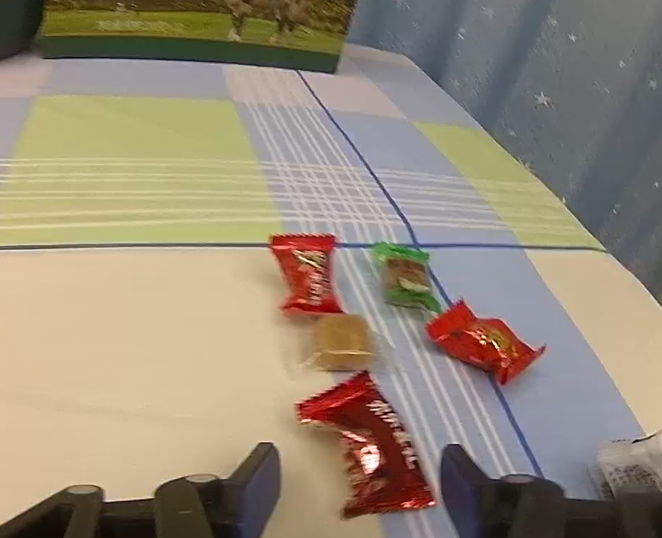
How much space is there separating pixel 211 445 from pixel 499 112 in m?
0.69

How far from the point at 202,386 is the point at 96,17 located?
35.9 cm

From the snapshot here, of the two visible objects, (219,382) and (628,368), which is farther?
(628,368)

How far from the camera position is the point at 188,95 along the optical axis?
38.0 centimetres

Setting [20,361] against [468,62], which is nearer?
[20,361]

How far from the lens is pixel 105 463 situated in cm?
15.5

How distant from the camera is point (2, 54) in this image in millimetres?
376

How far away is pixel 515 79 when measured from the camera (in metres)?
0.70

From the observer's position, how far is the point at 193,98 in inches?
14.86

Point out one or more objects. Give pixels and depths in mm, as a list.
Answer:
- green candy [403, 276]: 253 mm
- checked tablecloth [88, 335]: 193 mm
- brighter red candy [482, 340]: 224 mm
- bare brown candy [340, 343]: 209 mm
- dark red foil candy [373, 452]: 167 mm

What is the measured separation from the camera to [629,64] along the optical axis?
0.65 meters

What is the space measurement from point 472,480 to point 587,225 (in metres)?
0.89

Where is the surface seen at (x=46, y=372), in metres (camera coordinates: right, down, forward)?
(-0.104, 0.035, 0.175)

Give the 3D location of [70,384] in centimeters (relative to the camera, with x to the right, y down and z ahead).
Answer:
(-9.4, 3.9, 17.4)

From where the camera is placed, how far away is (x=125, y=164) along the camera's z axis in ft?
0.95

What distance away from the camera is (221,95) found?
39.1 cm

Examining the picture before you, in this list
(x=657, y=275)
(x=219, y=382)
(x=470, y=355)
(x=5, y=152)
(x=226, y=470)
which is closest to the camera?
(x=226, y=470)

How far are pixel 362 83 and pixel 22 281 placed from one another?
14.60 inches
